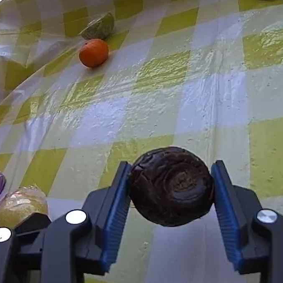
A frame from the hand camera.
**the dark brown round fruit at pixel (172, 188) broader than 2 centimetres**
Yes.

